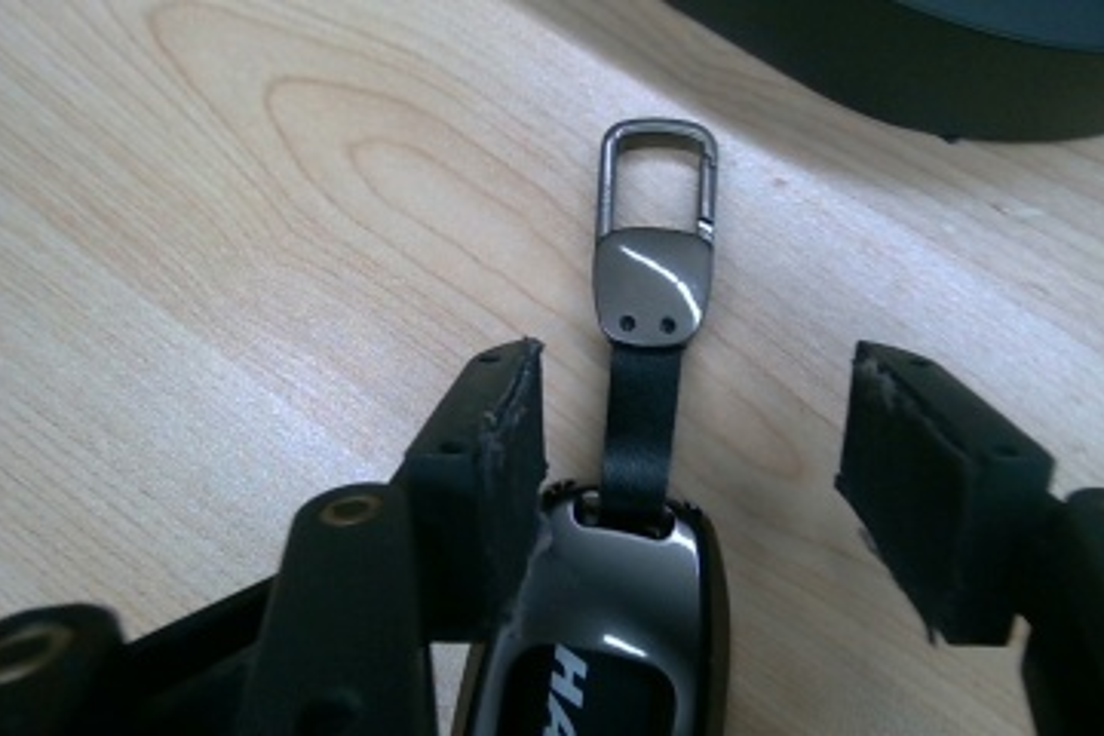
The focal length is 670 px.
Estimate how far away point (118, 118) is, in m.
0.129
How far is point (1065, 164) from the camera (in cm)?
12.2
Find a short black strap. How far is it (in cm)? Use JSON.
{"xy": [642, 366], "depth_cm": 9.6}
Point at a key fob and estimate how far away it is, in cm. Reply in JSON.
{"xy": [602, 663], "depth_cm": 8.5}
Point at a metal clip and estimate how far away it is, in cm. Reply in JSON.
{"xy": [651, 274], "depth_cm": 9.7}
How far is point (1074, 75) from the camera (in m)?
0.098
